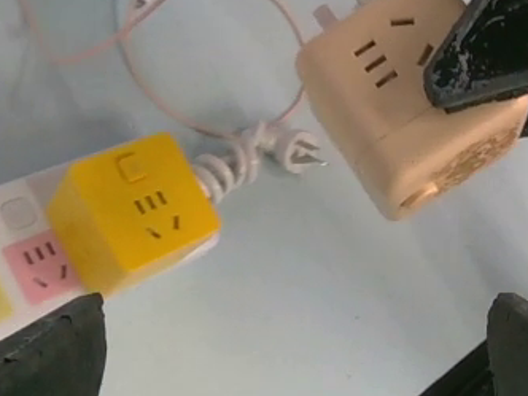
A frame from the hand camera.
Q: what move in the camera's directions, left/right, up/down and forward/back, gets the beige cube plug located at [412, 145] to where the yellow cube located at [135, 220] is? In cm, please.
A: Left 11 centimeters / down 2 centimeters / forward 12 centimeters.
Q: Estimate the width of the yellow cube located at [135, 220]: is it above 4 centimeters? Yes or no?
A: Yes.
